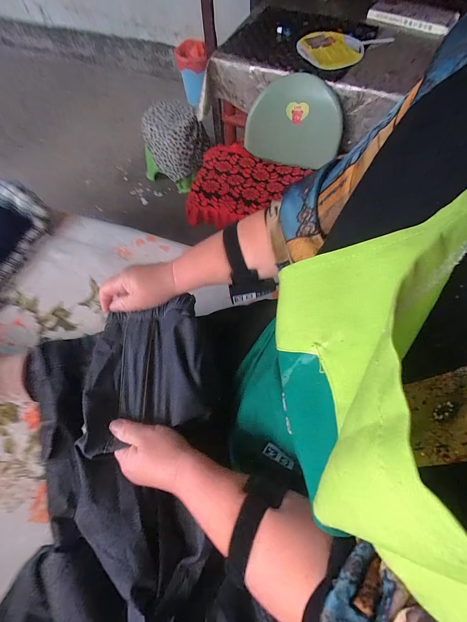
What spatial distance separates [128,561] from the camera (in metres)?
0.277

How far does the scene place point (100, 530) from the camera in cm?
28.4

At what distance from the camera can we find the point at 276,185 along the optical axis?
0.851 m

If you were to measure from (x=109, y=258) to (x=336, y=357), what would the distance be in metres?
0.589

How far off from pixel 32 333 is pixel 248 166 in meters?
0.797

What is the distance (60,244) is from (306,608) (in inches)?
29.65

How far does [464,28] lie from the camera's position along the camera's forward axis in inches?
5.16

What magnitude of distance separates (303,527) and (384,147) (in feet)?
0.918

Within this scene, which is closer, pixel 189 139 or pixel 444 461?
pixel 444 461

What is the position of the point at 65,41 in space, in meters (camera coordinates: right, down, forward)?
(-1.096, -1.761, 1.711)

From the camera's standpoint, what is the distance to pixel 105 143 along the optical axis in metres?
1.520

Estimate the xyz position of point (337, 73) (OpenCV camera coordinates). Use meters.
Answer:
(0.304, -0.696, 0.767)

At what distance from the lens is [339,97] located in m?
0.787

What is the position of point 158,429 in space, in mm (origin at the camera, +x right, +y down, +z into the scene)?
(-85, 135, 299)

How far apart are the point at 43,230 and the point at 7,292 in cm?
16.7

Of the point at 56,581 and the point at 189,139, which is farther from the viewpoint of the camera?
the point at 189,139

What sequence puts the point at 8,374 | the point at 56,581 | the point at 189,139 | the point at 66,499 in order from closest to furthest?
the point at 56,581
the point at 66,499
the point at 8,374
the point at 189,139

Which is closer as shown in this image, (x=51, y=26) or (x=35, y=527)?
(x=35, y=527)

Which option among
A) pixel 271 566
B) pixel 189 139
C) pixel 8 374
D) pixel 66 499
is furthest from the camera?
pixel 189 139

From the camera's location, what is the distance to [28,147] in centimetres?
152.9

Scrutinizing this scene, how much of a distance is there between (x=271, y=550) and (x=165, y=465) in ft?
0.411

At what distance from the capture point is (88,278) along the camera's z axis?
58.0 cm

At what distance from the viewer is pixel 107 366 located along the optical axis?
0.348 m
